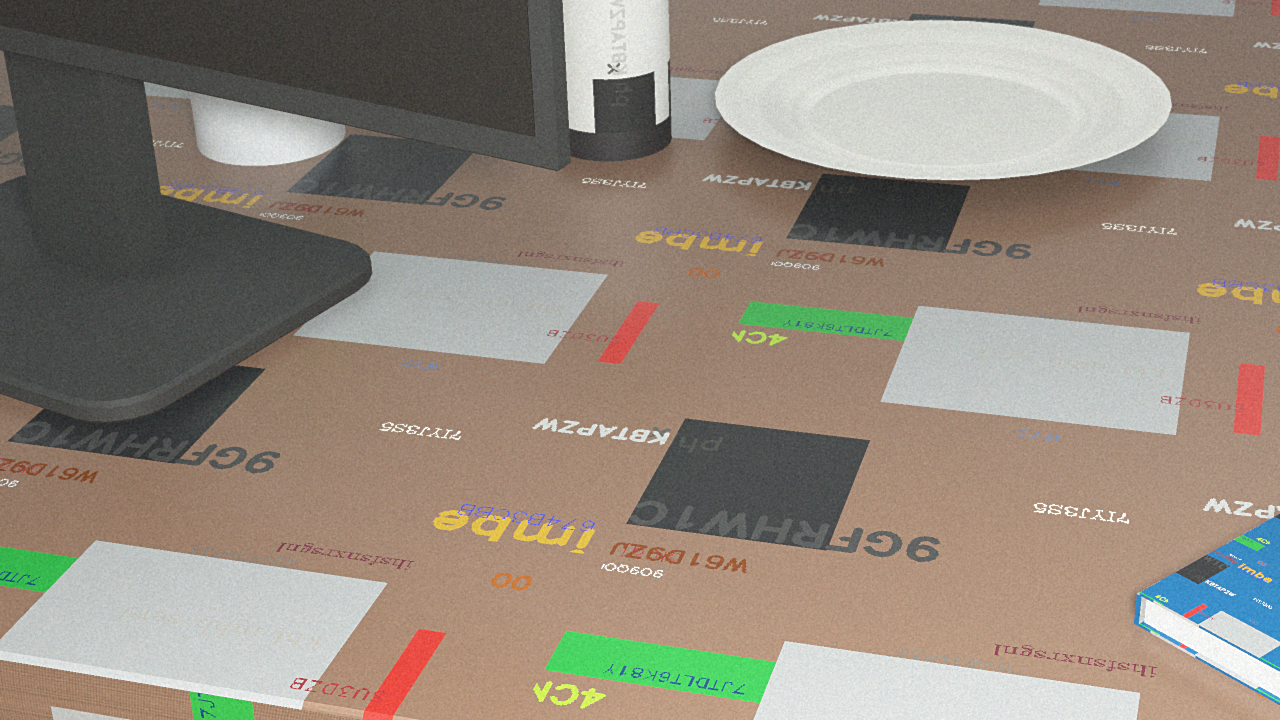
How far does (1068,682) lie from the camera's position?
0.636 meters

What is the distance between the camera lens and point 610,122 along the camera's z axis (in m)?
1.013

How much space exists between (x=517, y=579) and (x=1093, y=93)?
500mm

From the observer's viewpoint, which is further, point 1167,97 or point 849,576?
point 1167,97

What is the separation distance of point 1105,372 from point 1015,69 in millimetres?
329

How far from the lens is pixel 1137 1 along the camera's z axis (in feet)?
3.992

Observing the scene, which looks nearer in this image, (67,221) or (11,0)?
(11,0)

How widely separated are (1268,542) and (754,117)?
424mm

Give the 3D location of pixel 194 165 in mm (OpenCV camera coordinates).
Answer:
(-224, -98, 1035)

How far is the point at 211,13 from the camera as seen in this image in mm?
785

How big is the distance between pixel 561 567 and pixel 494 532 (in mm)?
34

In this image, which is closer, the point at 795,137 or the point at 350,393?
the point at 350,393

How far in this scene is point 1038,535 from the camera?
0.710 m

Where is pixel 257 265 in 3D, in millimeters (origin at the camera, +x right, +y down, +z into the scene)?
(-168, -41, 903)

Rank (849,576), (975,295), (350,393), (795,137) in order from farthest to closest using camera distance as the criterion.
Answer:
(795,137) > (975,295) > (350,393) > (849,576)

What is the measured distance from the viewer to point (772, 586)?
0.687 meters

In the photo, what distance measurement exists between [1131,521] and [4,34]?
0.495 metres

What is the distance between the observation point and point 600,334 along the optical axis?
2.807 feet

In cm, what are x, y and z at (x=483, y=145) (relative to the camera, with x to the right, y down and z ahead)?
(-5.6, -7.7, 73.9)

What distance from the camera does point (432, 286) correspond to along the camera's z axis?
90.2 cm

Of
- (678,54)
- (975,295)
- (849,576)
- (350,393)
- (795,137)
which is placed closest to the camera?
(849,576)

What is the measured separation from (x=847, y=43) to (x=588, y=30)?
193 mm

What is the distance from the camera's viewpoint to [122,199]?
0.878 meters
